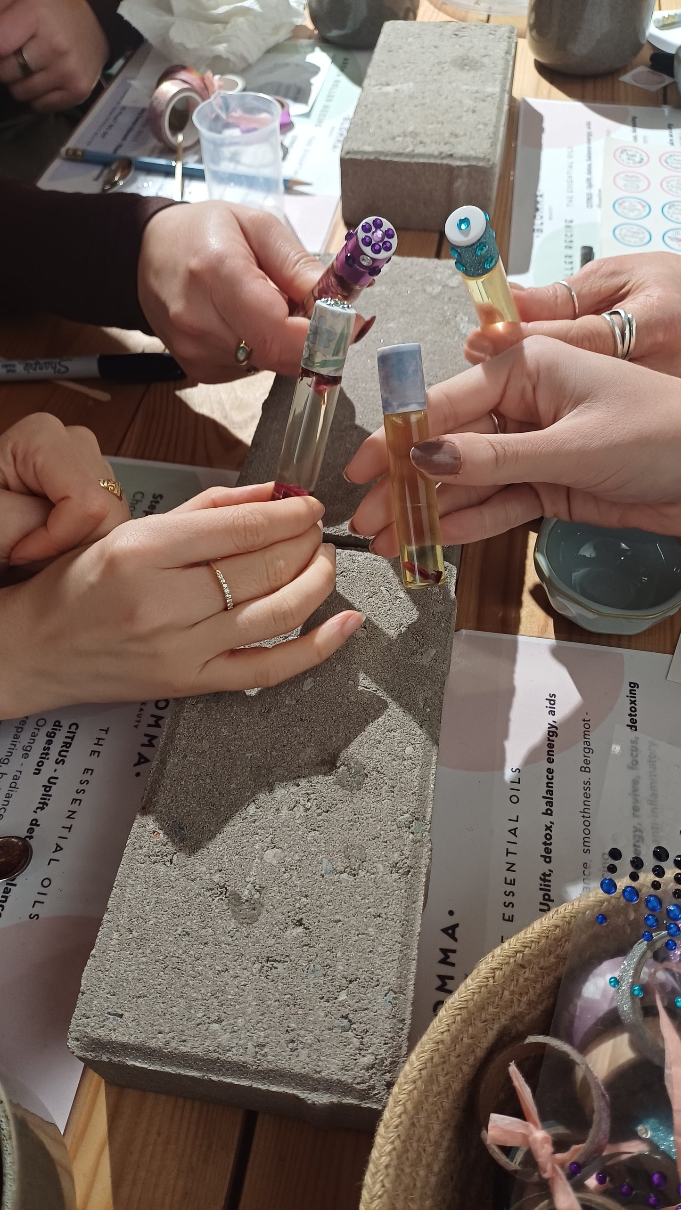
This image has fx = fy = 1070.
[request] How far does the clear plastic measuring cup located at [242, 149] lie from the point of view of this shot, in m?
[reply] 0.541
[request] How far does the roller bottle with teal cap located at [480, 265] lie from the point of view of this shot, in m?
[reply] 0.358
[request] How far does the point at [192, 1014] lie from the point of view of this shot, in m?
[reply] 0.306
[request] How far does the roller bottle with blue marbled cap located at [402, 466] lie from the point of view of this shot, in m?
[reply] 0.368
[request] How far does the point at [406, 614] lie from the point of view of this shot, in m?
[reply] 0.378
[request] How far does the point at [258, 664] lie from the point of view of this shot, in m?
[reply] 0.354
